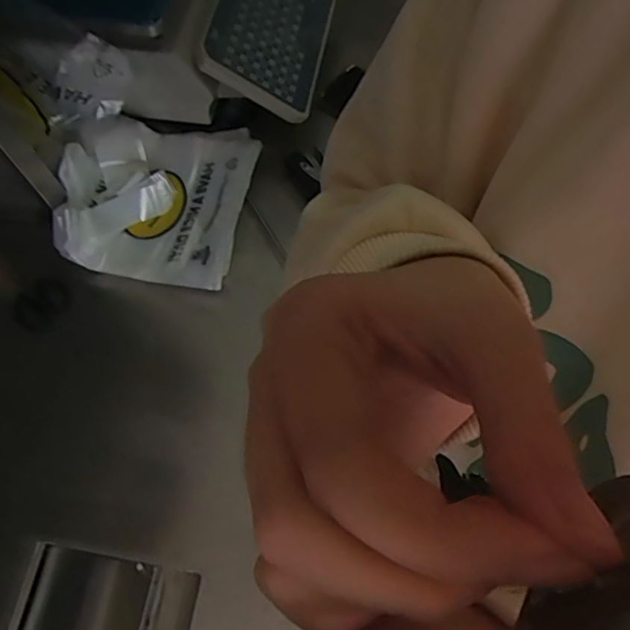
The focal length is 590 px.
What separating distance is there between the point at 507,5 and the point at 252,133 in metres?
0.520

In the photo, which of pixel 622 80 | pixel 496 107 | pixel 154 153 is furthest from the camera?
pixel 154 153

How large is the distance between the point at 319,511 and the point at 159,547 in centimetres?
52.5

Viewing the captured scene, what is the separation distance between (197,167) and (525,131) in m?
0.547

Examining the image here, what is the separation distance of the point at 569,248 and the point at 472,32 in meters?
0.103

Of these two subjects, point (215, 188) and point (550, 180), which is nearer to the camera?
point (550, 180)

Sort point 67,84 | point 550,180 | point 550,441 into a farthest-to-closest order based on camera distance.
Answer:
point 67,84
point 550,180
point 550,441

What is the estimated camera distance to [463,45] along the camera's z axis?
0.252 metres

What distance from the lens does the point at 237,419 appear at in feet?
2.060

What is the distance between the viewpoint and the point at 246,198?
0.693m

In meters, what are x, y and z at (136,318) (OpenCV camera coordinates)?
(-0.242, 0.005, 0.791)

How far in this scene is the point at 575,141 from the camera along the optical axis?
21.6cm

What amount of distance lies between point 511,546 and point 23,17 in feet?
2.290

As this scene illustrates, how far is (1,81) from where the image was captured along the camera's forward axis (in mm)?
605

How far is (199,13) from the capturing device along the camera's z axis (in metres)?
0.692

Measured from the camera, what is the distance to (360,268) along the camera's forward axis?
9.36 inches

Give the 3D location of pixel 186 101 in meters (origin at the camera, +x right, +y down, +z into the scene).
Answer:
(-0.150, -0.251, 0.686)

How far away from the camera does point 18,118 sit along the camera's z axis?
0.618 meters

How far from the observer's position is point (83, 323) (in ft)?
2.444

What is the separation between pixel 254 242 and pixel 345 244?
0.464 m

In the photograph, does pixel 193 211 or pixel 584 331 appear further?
pixel 193 211

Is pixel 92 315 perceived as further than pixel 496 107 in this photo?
Yes

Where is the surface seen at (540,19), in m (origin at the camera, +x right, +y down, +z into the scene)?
(0.086, -0.113, 0.224)
